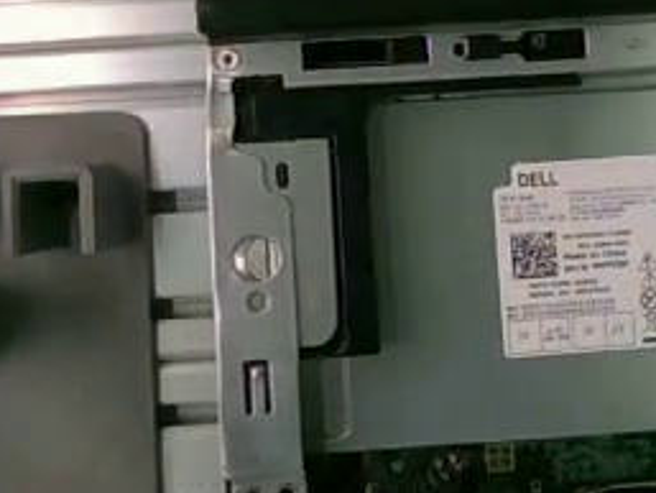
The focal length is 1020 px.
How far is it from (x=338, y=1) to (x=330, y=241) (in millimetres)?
50

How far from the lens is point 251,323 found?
0.21m

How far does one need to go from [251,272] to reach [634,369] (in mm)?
88

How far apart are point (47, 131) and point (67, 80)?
0.02 metres

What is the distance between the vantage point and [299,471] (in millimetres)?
216

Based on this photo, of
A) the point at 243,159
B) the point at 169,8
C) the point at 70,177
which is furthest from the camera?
the point at 169,8

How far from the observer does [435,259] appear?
0.735ft

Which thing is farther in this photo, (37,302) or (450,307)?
(37,302)

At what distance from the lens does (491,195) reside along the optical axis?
223 millimetres

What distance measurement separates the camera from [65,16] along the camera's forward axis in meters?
0.38

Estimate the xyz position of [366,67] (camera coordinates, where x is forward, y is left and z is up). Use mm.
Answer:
(211, -8, 38)

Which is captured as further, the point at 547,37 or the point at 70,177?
the point at 70,177

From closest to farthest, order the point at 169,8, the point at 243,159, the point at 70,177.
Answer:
the point at 243,159
the point at 70,177
the point at 169,8

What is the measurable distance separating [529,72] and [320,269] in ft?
0.20

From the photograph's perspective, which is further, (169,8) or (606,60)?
(169,8)

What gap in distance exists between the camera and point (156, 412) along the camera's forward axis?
15.16 inches

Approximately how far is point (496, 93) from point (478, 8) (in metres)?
0.02

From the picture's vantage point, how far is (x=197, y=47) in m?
0.38

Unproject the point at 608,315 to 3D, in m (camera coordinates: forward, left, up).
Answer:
(0.225, -0.062, -0.015)

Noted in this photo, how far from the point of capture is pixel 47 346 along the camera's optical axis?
0.38m

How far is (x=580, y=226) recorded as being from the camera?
223 millimetres

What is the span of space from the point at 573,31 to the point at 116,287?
220 mm

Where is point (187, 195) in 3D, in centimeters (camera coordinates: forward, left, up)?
(38.0, 5.2, 2.0)
